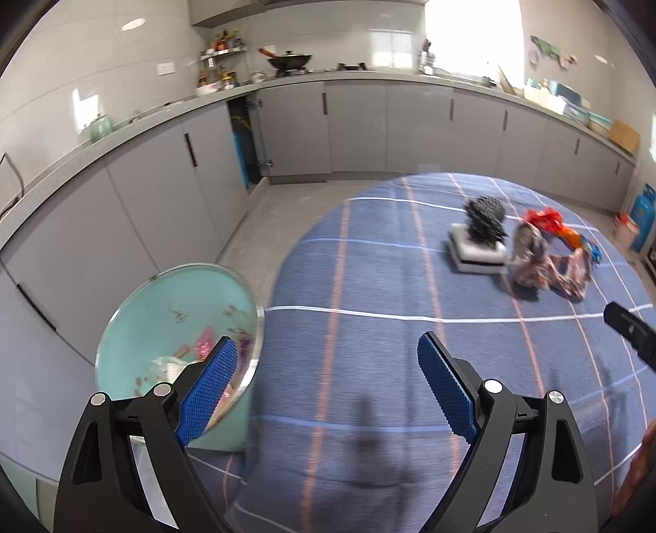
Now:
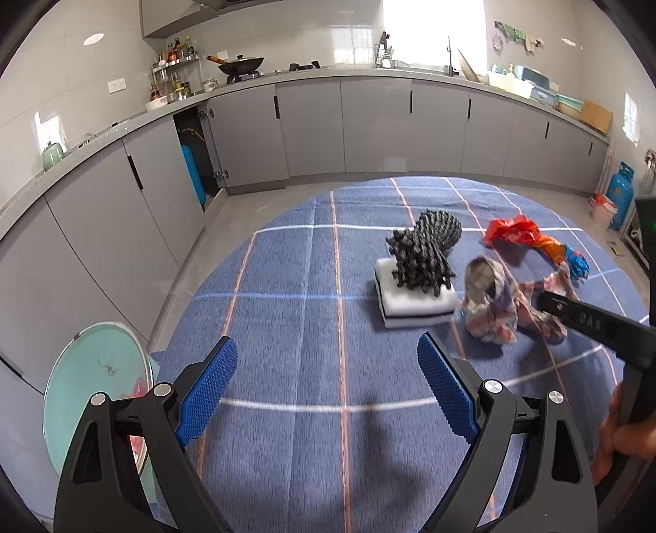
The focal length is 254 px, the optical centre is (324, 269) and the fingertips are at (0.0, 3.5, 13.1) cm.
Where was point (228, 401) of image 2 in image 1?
[351, 312]
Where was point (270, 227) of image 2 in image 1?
[360, 197]
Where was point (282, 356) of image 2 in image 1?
[389, 283]
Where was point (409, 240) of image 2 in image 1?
[479, 208]
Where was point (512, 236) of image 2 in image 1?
[542, 223]
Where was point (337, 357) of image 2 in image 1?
[428, 286]
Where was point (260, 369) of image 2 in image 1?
[374, 290]
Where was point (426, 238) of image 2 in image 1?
[487, 210]
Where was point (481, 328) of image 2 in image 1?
[524, 274]
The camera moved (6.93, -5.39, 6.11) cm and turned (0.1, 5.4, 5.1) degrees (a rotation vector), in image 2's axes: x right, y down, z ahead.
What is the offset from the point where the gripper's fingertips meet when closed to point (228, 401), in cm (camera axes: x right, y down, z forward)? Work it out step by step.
Match in image 1: (351, 312)
Lens distortion: too large to triangulate
Depth by eye ≈ 14.4 cm
Right of the camera ≈ -6.4 cm
Down from the camera ≈ 8.8 cm
Offset = (right, down, depth) − fingertips = (-6.4, 8.8, 14.4) − (0.0, 3.5, 13.1) = (-6.4, 5.3, 1.3) cm
Between the fingers? no
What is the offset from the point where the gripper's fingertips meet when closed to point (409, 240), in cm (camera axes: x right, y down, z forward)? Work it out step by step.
Match in image 1: (479, 208)
Lens distortion: too large to triangulate
Depth by eye ≈ 16.9 cm
Right of the camera ≈ 5.9 cm
Down from the camera ≈ -2.0 cm
Offset = (right, down, depth) − fingertips = (5.9, -2.0, 16.9) − (0.0, 3.5, 13.1) = (5.9, -5.5, 3.8) cm
Between the fingers? no
